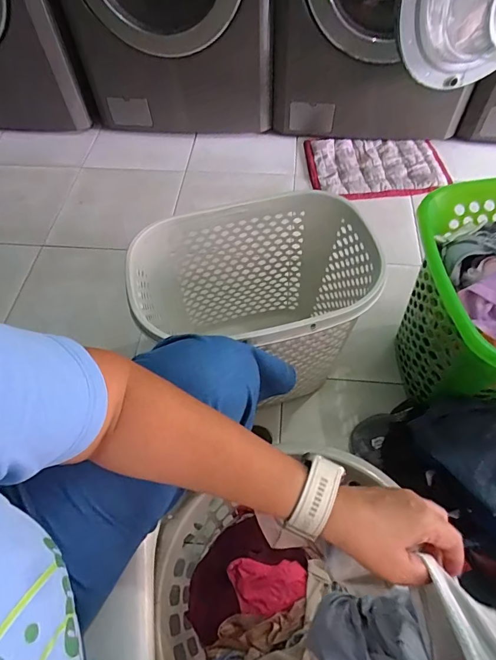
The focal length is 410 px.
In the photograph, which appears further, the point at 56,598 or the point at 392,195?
the point at 392,195

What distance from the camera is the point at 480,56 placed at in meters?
1.112

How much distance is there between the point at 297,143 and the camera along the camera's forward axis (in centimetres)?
156.1

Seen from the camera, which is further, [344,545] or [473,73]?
[473,73]

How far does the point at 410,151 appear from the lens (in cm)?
148.4

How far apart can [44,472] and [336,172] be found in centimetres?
137.1

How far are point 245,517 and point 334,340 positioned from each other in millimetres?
352

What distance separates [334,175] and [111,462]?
132.8 cm

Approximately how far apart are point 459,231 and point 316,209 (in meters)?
0.290

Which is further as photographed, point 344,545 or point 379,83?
point 379,83

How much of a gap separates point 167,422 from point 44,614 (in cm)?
15.0

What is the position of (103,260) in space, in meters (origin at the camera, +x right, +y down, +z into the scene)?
(-0.454, -0.217, 1.279)

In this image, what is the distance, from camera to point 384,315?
113.9cm

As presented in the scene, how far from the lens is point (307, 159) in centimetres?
152.9

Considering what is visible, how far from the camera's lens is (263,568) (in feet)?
2.036

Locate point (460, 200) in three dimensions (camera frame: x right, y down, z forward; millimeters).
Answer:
(404, -246, 776)

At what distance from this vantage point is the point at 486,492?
2.171 ft

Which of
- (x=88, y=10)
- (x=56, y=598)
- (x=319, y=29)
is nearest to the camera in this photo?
(x=56, y=598)

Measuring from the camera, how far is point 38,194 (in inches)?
59.05

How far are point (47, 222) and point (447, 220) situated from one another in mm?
1293

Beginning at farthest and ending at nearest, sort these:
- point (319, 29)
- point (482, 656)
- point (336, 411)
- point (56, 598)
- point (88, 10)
point (319, 29), point (88, 10), point (336, 411), point (482, 656), point (56, 598)

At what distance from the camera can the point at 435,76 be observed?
3.824ft

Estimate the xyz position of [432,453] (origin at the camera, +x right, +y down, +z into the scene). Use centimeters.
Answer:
(32.6, 21.9, 71.9)
